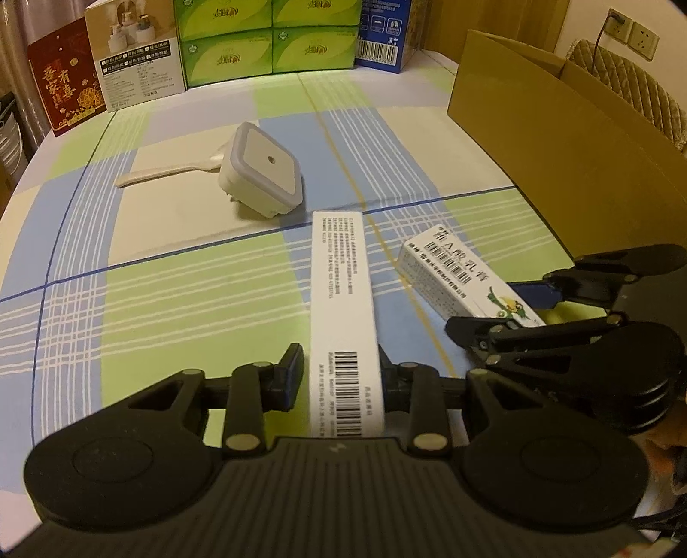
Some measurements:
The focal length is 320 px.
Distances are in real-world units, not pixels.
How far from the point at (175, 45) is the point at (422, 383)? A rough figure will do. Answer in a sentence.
The point at (422, 383) and the point at (175, 45) are 478 millimeters apart.
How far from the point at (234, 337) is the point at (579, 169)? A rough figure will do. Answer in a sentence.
The point at (579, 169) and the point at (234, 337) are 302 millimeters apart.
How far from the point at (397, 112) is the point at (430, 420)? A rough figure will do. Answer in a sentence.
The point at (430, 420) and the point at (397, 112) are 383 millimeters apart.
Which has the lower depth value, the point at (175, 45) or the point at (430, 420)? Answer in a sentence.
Between the point at (175, 45) and the point at (430, 420), the one more in the foreground is the point at (430, 420).
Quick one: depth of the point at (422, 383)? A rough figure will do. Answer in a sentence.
The distance from the camera to the point at (422, 383) is 90 millimeters.
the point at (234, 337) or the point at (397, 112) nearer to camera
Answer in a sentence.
The point at (234, 337) and the point at (397, 112) differ in depth, and the closer of them is the point at (234, 337).
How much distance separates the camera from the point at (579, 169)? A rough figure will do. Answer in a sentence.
In camera coordinates, the point at (579, 169) has a depth of 208 millimeters.
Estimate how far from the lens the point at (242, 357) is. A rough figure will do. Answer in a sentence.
The image puts the point at (242, 357) at a depth of 179 millimeters.
